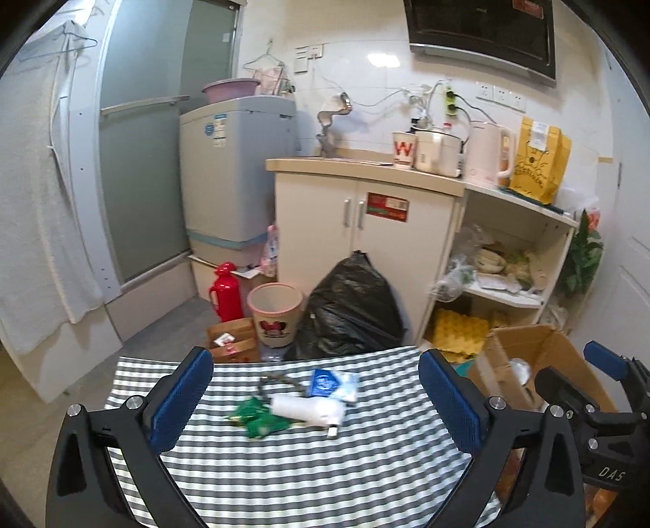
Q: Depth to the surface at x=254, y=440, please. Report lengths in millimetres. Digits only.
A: 283
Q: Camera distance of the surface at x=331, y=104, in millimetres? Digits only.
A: 955
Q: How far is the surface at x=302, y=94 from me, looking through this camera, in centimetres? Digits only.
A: 111.1
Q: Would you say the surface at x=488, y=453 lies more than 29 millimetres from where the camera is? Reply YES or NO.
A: YES
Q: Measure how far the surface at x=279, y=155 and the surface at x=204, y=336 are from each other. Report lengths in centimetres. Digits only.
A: 95.9
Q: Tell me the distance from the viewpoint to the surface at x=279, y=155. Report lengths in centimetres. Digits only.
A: 106.9
